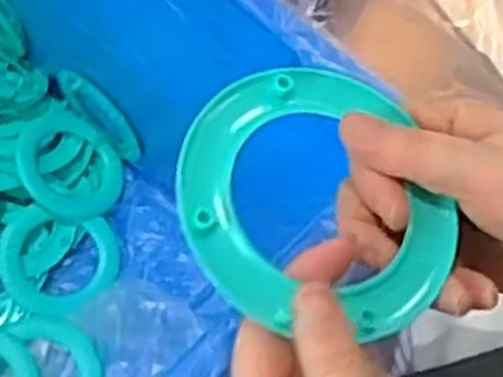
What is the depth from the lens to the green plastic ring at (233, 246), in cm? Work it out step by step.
Edges: (176, 204), (455, 204)
Real size across the view: about 10.4 cm
Size in the image = 455 - 176 = 279 px
Focal length: about 910 px
Depth = focal length * real size / size in the image = 910 * 10.4 / 279 = 33.9 cm
